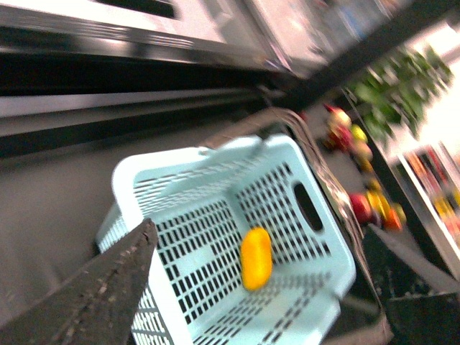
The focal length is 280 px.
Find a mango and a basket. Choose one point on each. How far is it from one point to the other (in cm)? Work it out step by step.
Mango: at (256, 256), depth ≈ 55.6 cm
Basket: at (216, 209), depth ≈ 59.9 cm
Gap in the image plane ≈ 12.0 cm
Depth gap = 59.9 − 55.6 = 4.3 cm
Straight-line distance = √(gap in the image plane² + depth gap²) = √(12.0² + 4.3²) = 12.7 cm
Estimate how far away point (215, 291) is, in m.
0.507
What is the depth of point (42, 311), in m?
0.058
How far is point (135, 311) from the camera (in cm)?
8.8
